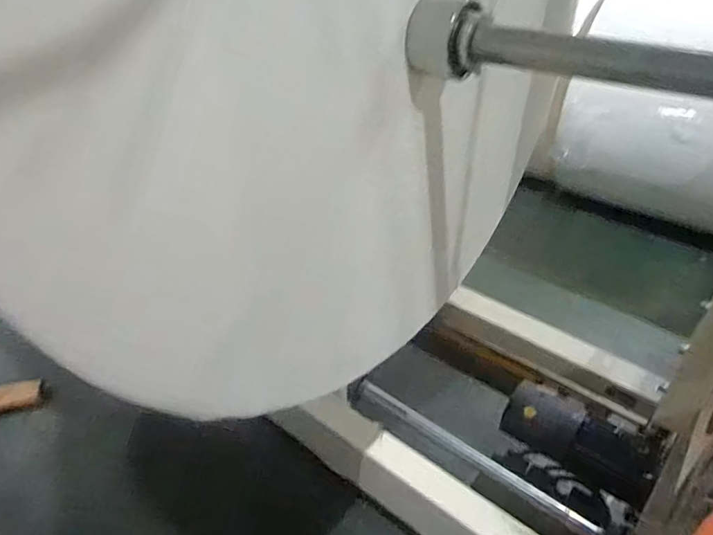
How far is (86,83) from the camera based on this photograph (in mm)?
546

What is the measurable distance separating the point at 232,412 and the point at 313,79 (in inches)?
21.77

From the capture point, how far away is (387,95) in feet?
2.743

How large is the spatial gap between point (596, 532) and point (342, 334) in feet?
2.888

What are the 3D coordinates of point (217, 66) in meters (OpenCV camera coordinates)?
(-0.184, -0.266, 0.684)

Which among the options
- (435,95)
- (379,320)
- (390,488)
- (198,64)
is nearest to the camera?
(198,64)

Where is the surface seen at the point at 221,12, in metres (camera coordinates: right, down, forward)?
(-0.171, -0.323, 0.655)

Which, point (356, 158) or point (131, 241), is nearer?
point (131, 241)

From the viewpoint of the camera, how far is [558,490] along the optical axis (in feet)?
5.672

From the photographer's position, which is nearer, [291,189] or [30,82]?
[30,82]

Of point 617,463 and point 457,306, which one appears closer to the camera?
point 617,463

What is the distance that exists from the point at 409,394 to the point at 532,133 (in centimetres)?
112.9

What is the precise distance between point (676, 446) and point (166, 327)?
1.295m

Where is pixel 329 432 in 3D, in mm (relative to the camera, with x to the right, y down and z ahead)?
(-79, 480, 1505)

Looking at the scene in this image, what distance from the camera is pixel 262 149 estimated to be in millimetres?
772

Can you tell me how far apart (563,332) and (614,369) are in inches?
10.21

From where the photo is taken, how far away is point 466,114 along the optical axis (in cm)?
111.2

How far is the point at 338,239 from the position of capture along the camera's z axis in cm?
94.0

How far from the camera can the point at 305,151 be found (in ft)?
2.659

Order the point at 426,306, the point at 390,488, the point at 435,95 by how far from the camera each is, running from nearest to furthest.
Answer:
the point at 435,95 < the point at 426,306 < the point at 390,488

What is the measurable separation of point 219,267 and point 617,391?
63.90 inches

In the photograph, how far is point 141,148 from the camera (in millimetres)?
644

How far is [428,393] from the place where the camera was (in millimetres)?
2019
